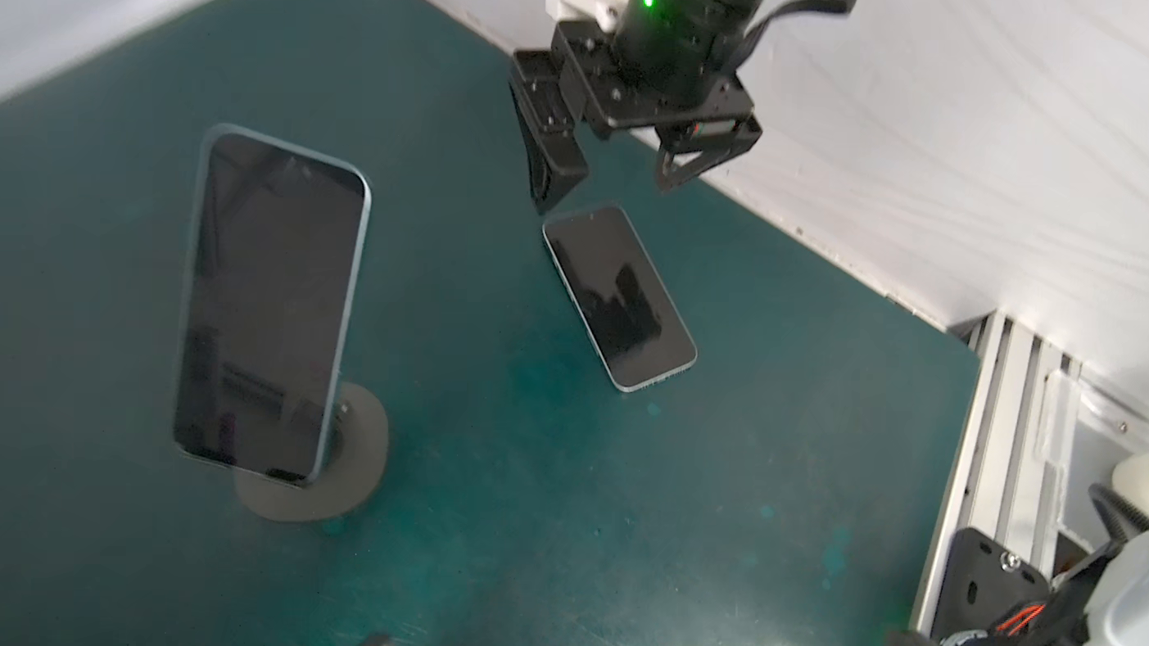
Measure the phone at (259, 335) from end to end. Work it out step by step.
Actual size ≈ 14.6 cm
Opposite edges: (236, 468), (292, 145)
Size in the image = √((292 - 236)² + (468 - 145)²) = 328 px
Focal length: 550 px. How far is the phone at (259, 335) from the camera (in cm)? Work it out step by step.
Distance from the camera = focal length · actual size / size in the image = 550 · 14.6 / 328 = 24.5 cm
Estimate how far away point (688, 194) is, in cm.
48.6
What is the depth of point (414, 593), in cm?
31.0
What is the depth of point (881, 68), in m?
0.418
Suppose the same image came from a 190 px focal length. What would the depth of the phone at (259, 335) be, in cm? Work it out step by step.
Distance from the camera = focal length · actual size / size in the image = 190 · 14.6 / 328 = 8.5 cm
